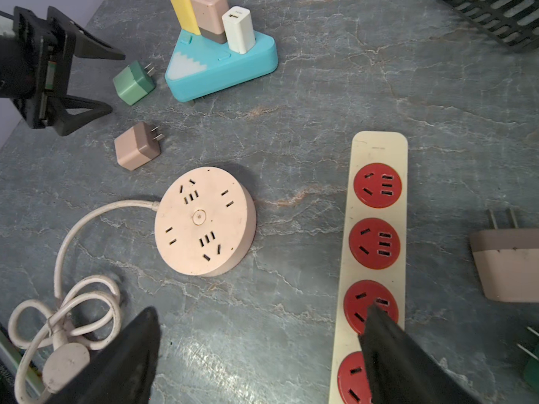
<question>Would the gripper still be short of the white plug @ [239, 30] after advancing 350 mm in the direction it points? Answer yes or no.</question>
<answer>no</answer>
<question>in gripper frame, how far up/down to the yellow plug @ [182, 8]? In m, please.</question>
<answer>0.122 m up</answer>
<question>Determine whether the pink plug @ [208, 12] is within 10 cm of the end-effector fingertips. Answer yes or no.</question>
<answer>no</answer>
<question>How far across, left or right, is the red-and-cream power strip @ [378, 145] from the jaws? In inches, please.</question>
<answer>4.1 in right</answer>
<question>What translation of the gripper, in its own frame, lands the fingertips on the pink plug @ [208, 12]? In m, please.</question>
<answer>0.057 m left, 0.116 m up, 0.262 m forward</answer>
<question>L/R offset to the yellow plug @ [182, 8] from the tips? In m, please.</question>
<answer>0.092 m left</answer>
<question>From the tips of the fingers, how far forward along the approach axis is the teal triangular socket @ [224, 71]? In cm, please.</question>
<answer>around 25.1 cm</answer>
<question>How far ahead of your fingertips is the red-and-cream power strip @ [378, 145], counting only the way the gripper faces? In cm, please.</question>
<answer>around 15.2 cm</answer>
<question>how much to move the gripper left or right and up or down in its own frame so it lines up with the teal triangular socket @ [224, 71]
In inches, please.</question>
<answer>1.6 in left, 2.4 in up</answer>
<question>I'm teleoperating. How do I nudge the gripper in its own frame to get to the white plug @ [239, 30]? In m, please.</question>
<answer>0.022 m left, 0.099 m up, 0.246 m forward</answer>
